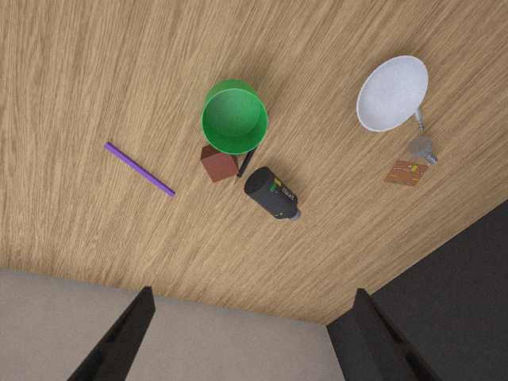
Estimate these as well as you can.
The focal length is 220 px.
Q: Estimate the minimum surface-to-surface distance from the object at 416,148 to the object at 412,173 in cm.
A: About 1.9 centimetres
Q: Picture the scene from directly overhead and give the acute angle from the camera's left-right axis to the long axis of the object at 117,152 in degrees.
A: About 53°
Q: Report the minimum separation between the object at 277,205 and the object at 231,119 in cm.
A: About 6.7 centimetres
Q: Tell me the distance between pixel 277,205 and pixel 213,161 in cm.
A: About 14.1 centimetres
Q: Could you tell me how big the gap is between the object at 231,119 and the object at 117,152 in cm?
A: About 14.5 centimetres
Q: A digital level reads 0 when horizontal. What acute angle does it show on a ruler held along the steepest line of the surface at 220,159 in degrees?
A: About 0°
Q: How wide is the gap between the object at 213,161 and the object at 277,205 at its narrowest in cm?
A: About 4.1 centimetres
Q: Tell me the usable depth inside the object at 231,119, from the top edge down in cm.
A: About 6.4 centimetres
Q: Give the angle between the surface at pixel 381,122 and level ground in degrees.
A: About 53°
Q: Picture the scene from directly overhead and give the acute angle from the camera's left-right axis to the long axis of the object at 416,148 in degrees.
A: About 36°
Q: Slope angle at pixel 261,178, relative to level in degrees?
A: About 90°
